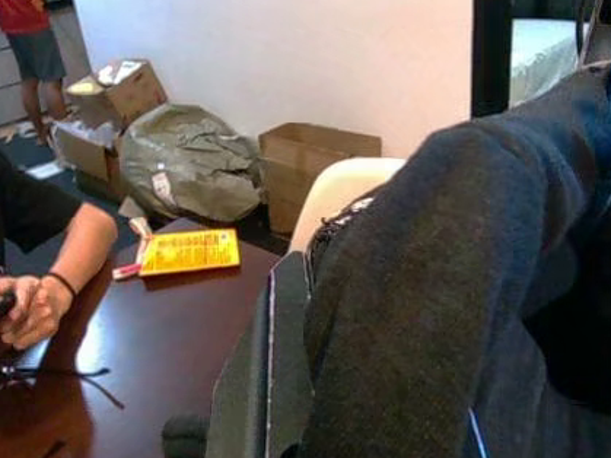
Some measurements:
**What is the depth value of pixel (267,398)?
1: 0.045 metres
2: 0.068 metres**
2

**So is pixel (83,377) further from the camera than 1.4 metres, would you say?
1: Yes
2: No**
2

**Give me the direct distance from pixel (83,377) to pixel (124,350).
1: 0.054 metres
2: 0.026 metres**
1

